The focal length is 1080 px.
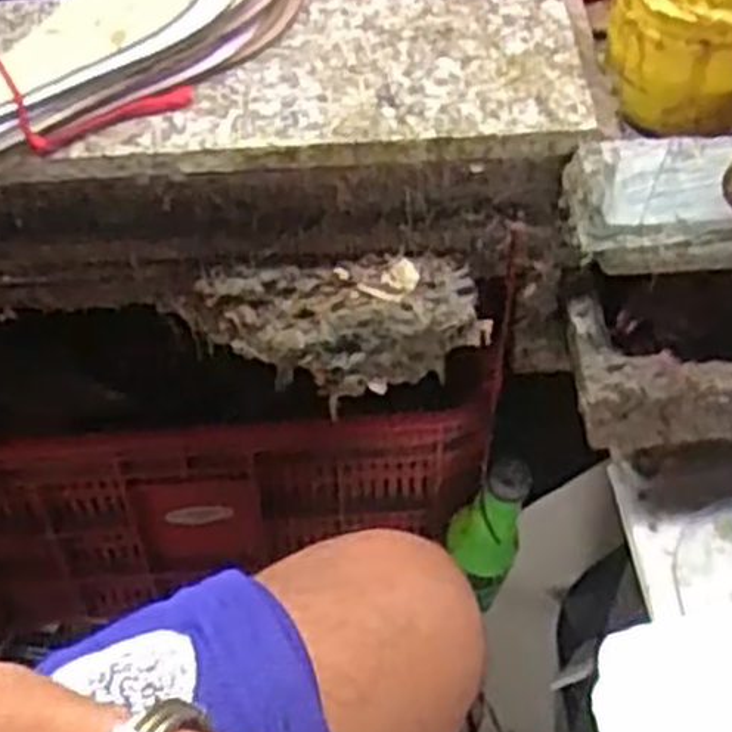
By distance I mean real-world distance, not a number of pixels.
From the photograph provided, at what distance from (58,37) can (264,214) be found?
15.0 centimetres

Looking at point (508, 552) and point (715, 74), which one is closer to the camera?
point (715, 74)

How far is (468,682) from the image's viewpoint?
1.762 ft

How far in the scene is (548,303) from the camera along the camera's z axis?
667mm

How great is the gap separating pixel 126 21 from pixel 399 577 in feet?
1.09

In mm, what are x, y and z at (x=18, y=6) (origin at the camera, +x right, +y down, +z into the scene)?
(-216, -223, 653)

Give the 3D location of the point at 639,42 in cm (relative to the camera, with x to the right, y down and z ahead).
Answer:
(14.9, -17.6, 57.3)

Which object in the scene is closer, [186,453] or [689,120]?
[689,120]

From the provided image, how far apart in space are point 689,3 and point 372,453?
1.536ft

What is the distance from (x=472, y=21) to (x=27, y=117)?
26.3cm

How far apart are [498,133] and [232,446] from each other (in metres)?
0.39

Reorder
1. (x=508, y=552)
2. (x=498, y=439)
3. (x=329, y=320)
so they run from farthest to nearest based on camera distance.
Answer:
(x=498, y=439)
(x=508, y=552)
(x=329, y=320)

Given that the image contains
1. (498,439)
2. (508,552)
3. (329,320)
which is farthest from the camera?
(498,439)

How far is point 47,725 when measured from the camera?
29.4 centimetres

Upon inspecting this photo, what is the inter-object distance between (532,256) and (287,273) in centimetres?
14.2

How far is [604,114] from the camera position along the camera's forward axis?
58.4 cm

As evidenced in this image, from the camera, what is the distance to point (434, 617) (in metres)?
0.53

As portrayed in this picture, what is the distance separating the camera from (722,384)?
0.58 metres

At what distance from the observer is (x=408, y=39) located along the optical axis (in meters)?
0.62

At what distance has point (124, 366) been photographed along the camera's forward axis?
2.960 ft

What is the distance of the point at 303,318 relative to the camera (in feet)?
2.04

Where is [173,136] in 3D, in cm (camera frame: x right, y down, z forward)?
(-10.5, -12.5, 57.9)

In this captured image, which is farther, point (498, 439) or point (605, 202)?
point (498, 439)
